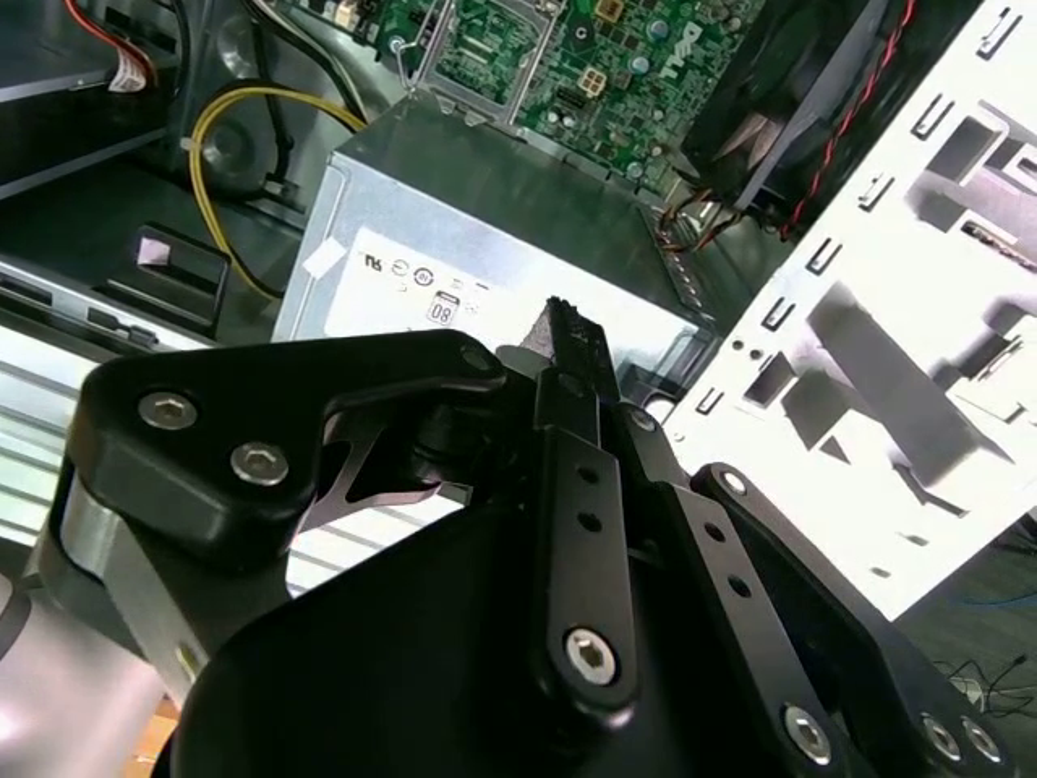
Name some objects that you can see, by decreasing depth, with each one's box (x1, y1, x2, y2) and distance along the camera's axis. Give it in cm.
- white computer side panel: [666, 2, 1037, 618]; 35.6 cm
- green motherboard: [361, 0, 766, 198]; 30.7 cm
- yellow cable: [188, 86, 366, 298]; 27.4 cm
- silver power supply unit: [274, 99, 713, 376]; 20.6 cm
- black cooling fan: [682, 0, 980, 225]; 18.0 cm

